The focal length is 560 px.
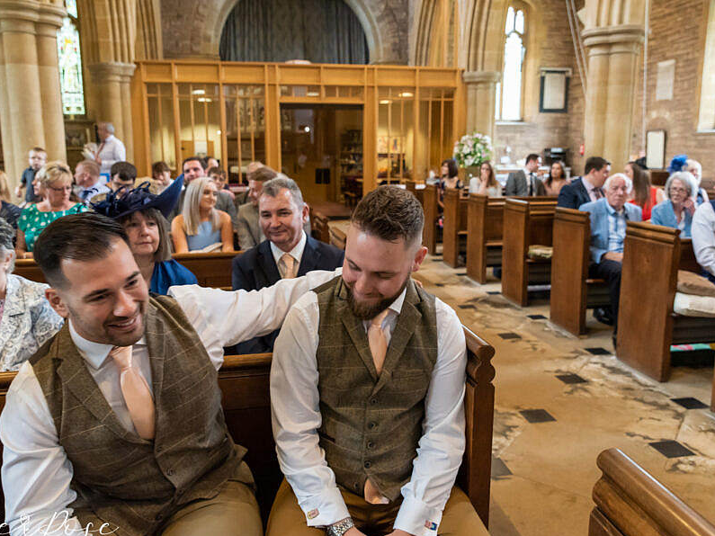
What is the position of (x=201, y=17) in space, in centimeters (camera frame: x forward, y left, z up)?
(1309, 367, 591)

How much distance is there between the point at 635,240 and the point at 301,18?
44.4ft

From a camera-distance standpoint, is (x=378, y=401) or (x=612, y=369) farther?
(x=612, y=369)

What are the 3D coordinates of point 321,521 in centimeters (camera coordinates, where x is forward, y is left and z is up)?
(141, 9, -63)

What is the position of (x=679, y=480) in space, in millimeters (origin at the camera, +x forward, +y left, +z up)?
(2528, -1441, -951)

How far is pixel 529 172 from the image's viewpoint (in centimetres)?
784

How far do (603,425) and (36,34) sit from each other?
6.76 m

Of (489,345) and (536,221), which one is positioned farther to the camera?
(536,221)

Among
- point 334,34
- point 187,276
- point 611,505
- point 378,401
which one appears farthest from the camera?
point 334,34

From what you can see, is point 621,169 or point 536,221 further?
point 621,169

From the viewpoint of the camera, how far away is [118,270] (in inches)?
49.3

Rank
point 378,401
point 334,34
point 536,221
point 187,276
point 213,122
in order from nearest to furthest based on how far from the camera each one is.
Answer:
1. point 378,401
2. point 187,276
3. point 536,221
4. point 213,122
5. point 334,34

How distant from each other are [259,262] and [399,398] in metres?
1.16

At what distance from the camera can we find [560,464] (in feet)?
8.79

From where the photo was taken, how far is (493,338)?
4.41 meters

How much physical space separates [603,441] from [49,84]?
665 centimetres

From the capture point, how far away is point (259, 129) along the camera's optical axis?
35.9 ft

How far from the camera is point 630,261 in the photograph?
383 cm

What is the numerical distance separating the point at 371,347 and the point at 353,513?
17.3 inches

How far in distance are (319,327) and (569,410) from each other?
225 centimetres

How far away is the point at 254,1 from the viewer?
14744 mm

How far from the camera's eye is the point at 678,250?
3414 millimetres

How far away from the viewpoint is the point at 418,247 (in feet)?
4.95
